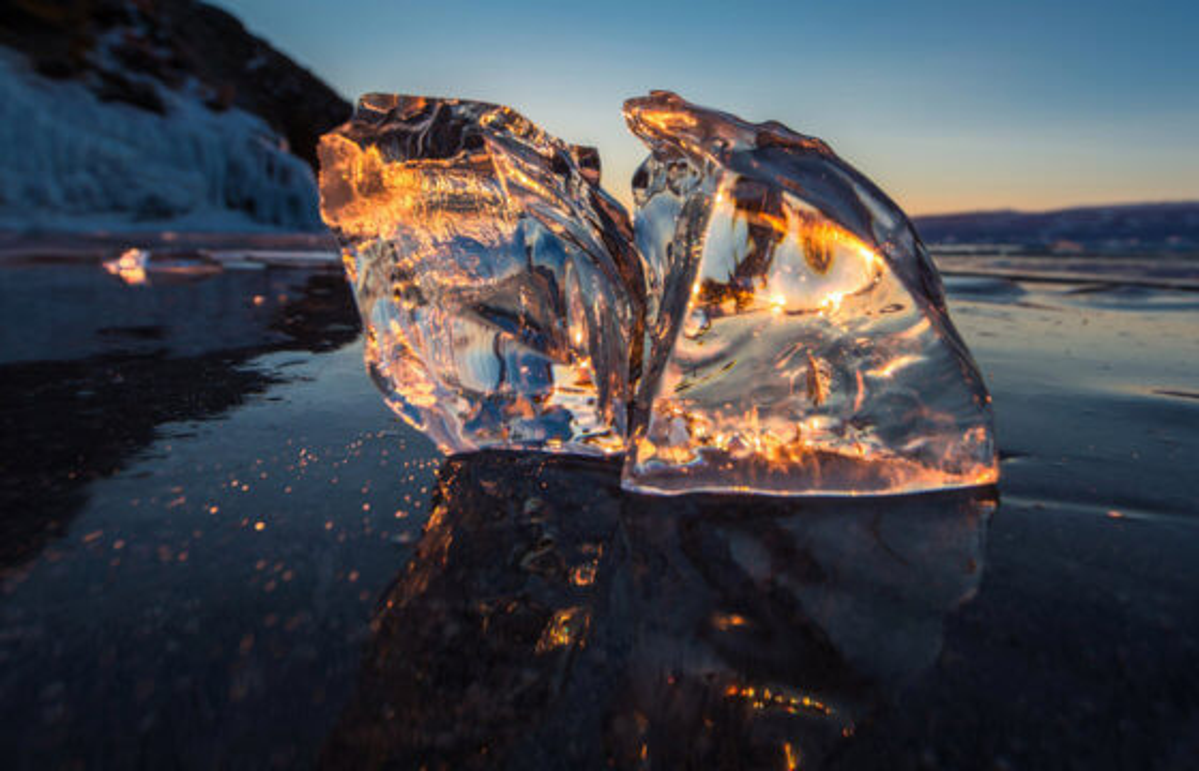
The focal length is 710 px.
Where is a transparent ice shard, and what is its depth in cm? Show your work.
Location: (791, 324)
Edge pixels: (645, 97), (902, 491)
Size in pixels = √((902 − 645)² + (491 − 97)²) = 470 px
Actual size ≈ 33.0 cm
Distance = focal length × actual size ÷ size in pixels = 710 × 33.0 ÷ 470 = 49.9 cm
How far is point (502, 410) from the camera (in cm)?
58.5
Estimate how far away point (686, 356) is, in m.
0.503
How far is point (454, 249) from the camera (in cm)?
59.5
